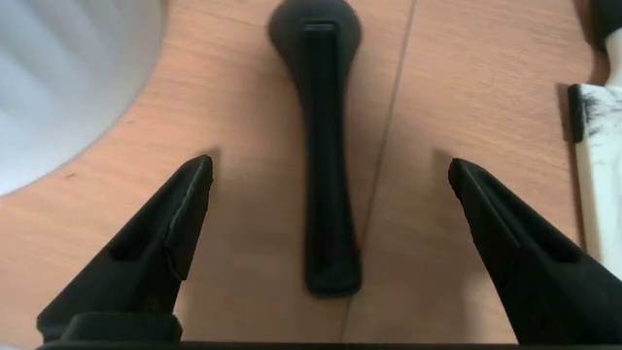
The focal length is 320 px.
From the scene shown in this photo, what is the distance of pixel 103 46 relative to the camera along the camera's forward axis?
0.441ft

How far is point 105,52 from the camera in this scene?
0.136 meters

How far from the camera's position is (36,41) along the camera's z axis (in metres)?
0.113

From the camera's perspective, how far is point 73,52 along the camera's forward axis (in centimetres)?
12.6

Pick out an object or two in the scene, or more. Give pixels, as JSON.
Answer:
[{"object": "black utensil", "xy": [330, 242]}]

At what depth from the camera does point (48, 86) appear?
0.123 metres
